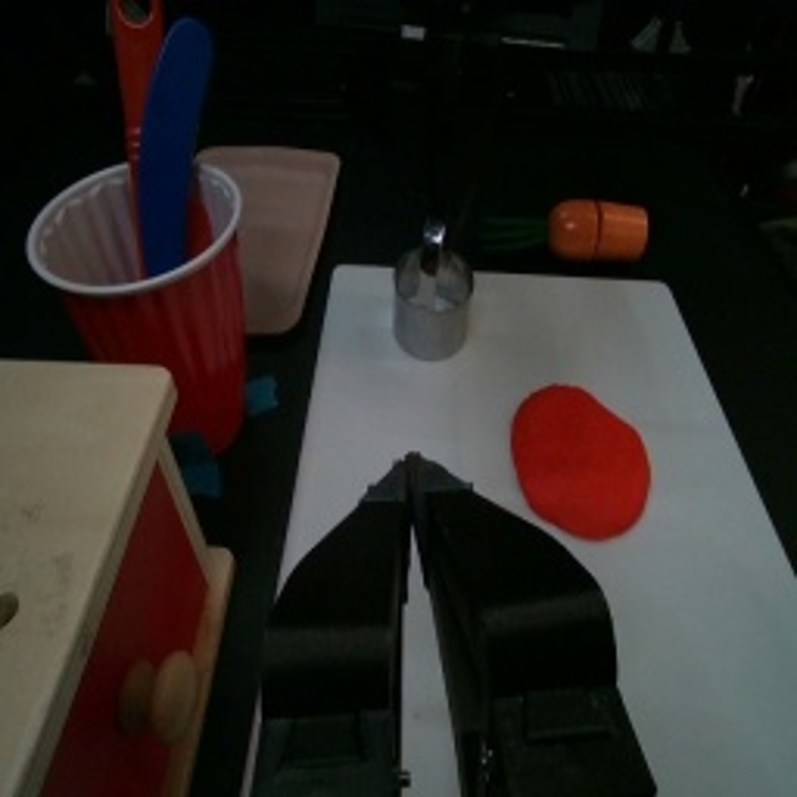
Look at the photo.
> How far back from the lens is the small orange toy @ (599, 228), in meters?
0.381 m
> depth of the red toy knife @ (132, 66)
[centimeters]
24.7 cm
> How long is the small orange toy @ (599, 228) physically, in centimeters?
7.7 cm
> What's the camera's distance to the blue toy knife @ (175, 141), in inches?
9.7 in
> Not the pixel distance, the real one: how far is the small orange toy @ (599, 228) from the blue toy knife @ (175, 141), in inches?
12.0 in
